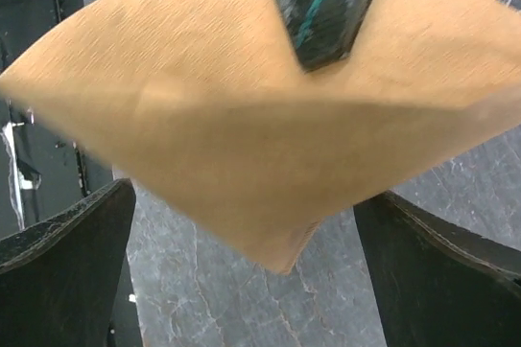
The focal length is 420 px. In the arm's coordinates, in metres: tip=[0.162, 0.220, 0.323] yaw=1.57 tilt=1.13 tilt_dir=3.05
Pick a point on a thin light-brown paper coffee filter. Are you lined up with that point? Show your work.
Thin light-brown paper coffee filter: at (164, 79)
Going straight down, the gripper lands at: (194, 222)
Error right in the picture ≈ -0.028 m
Error up in the picture ≈ 0.023 m
Picture right, in the arm's axes = (cos(yaw), sin(yaw)) = (cos(1.57), sin(1.57)) = (0.001, 1.000)
Picture up, in the arm's axes = (-sin(yaw), cos(yaw)) = (-1.000, 0.001)
Move = error right * picture right + error up * picture up = -0.028 * (0.001, 1.000) + 0.023 * (-1.000, 0.001) = (-0.023, -0.028) m
Target = tip + move = (0.162, 0.220) + (-0.023, -0.028) = (0.139, 0.192) m
Distance to move = sqrt((-0.023)^2 + (-0.028)^2) = 0.036 m
Lined up (within 0.02 m)? 0.036 >= 0.02, so no
